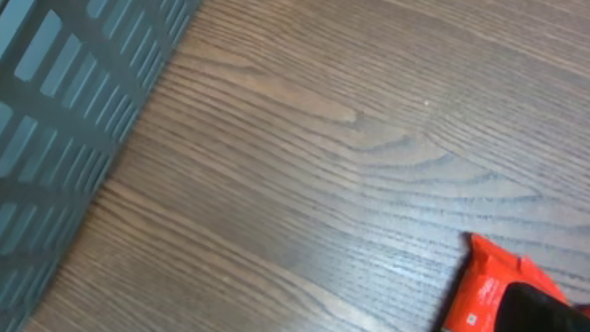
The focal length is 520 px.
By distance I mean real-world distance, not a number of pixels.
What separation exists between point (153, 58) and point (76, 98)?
10.2 cm

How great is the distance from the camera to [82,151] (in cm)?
26.8

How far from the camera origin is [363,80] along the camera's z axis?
0.391m

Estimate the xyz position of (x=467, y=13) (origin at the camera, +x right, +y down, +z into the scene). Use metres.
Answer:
(0.126, -0.113, 0.402)

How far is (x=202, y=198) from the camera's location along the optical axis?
37.4cm

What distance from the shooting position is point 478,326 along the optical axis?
99 millimetres

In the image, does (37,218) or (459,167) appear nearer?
(37,218)

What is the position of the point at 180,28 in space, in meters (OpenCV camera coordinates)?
(-0.080, -0.096, 0.349)

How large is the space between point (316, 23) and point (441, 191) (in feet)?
0.497

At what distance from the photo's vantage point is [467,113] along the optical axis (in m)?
0.391

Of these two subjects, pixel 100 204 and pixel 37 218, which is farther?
pixel 100 204

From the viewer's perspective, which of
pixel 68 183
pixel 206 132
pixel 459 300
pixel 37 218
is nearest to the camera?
pixel 37 218

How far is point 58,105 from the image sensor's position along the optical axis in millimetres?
209

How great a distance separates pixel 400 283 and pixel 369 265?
0.89 inches

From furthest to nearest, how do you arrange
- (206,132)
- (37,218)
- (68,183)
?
(206,132), (68,183), (37,218)

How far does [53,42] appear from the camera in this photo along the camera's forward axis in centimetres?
17.9

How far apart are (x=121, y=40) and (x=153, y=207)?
0.159 meters

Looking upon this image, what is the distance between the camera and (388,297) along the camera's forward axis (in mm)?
371

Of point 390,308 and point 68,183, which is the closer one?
point 68,183

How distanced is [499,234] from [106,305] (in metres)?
0.275

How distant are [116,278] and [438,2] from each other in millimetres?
312

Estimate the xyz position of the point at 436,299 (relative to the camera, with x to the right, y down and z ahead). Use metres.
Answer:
(0.092, 0.088, 0.372)

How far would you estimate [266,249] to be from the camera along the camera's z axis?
0.371 m
